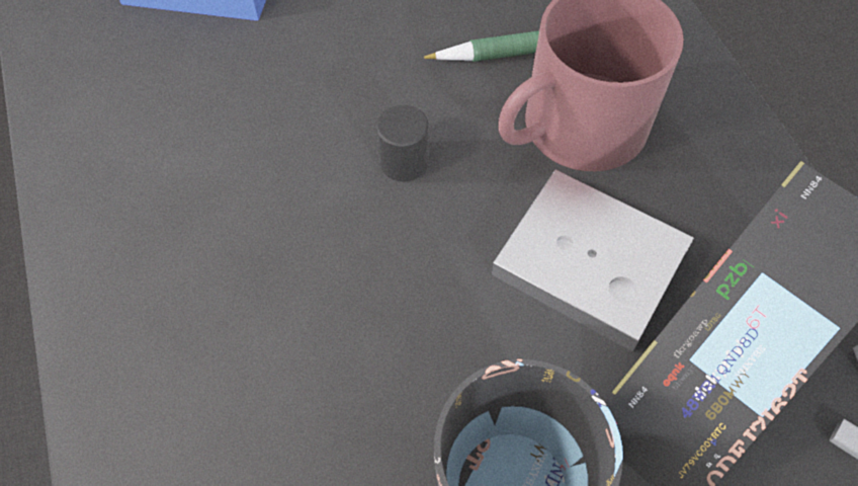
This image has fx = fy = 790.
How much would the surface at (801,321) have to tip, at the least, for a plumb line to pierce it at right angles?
34 deg
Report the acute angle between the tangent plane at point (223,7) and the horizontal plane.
90 deg
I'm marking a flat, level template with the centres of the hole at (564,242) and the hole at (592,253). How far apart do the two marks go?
1.9cm
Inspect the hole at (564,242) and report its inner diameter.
1.1cm
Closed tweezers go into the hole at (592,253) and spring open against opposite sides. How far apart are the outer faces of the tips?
0.6cm
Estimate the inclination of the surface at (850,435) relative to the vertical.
90 deg
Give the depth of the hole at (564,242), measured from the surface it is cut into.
0.4cm
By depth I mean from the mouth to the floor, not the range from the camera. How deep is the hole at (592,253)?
0.5cm
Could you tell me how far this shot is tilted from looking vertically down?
30 deg
